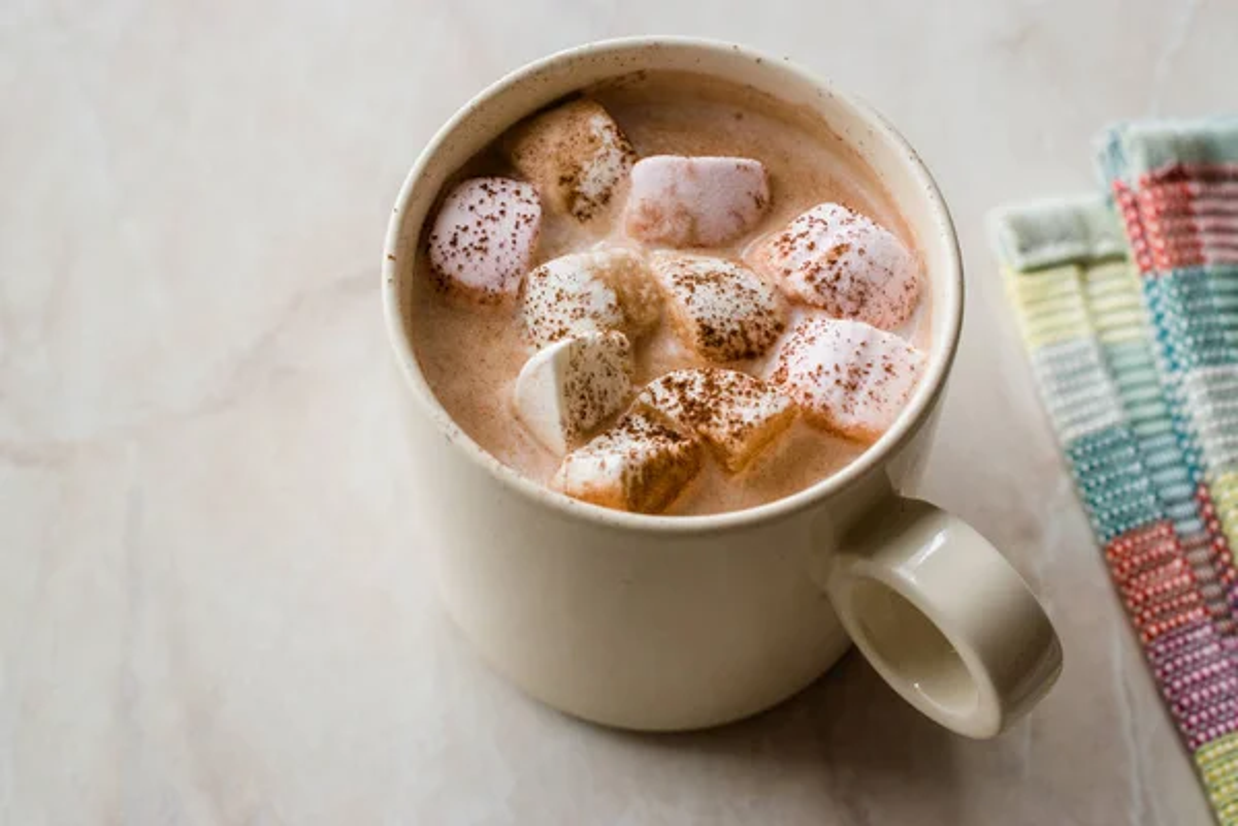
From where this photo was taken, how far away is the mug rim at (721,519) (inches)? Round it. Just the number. 13
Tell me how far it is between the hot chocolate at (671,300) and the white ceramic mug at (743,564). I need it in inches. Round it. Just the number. 2
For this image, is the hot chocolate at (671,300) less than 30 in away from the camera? Yes
